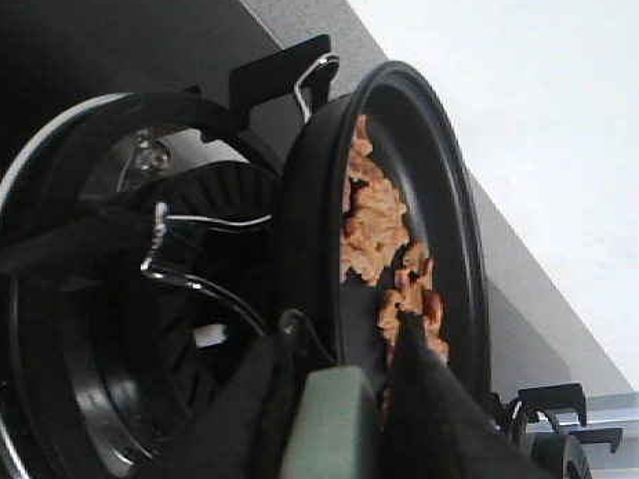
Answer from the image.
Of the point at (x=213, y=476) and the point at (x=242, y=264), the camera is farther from the point at (x=242, y=264).
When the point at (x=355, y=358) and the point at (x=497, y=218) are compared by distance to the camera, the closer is the point at (x=355, y=358).
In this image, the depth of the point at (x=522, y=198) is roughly 65.0 centimeters.
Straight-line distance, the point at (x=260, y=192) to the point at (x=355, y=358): 7.3 centimeters.
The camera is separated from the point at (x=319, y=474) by 9.1 centimeters.
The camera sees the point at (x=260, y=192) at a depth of 26.2 centimeters.
